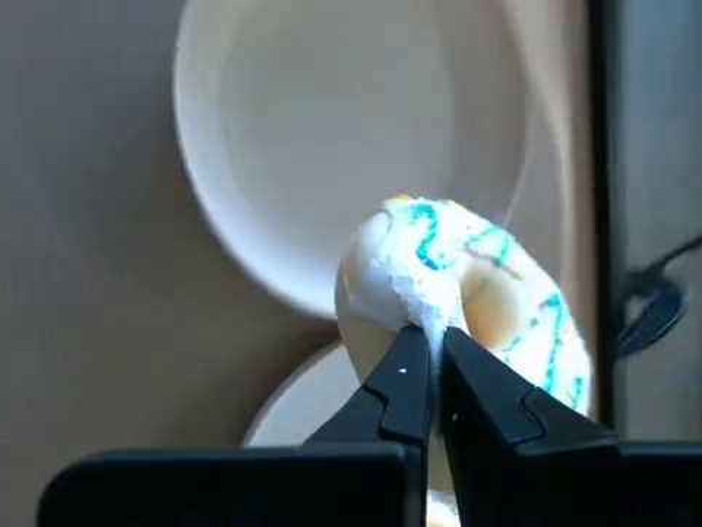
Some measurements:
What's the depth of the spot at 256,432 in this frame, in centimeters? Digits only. 24.7
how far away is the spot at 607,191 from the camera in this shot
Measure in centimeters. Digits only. 36.7
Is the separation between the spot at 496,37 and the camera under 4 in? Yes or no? no
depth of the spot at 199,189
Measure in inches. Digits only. 7.8
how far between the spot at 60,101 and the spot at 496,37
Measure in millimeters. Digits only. 212
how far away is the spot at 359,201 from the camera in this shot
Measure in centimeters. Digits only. 25.7
